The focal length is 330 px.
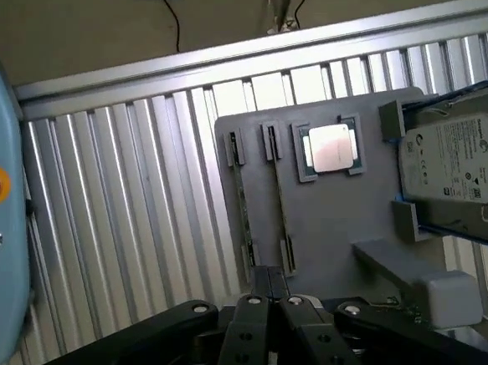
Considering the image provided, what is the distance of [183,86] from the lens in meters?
0.328

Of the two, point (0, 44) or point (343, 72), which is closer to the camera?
point (343, 72)

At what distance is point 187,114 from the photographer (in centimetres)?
32.9

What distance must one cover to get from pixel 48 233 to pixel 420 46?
42.2 cm

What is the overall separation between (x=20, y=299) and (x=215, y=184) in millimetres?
209

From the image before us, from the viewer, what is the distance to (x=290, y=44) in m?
0.327

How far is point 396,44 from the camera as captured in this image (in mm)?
329

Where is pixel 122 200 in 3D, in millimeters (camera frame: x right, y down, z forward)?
(-123, 19, 331)

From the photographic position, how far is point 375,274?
1.078ft

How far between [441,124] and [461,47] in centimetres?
14.4

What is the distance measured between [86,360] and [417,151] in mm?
288

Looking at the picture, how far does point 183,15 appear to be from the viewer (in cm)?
115.1

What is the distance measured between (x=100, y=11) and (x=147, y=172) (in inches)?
43.38

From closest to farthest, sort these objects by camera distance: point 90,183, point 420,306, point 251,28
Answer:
point 420,306
point 90,183
point 251,28

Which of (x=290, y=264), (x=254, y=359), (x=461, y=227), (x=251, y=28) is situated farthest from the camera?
(x=251, y=28)

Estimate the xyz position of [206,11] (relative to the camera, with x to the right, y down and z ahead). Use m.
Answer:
(-0.133, -0.605, 1.150)

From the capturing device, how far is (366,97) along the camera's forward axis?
32.2 centimetres

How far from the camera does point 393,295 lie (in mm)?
302

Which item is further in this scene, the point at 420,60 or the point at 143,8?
the point at 143,8

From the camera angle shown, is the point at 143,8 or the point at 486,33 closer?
the point at 486,33

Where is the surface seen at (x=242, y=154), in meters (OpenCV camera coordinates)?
(-0.002, -0.026, 0.301)

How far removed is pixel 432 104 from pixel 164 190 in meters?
0.251

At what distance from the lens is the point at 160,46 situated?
1.159 metres
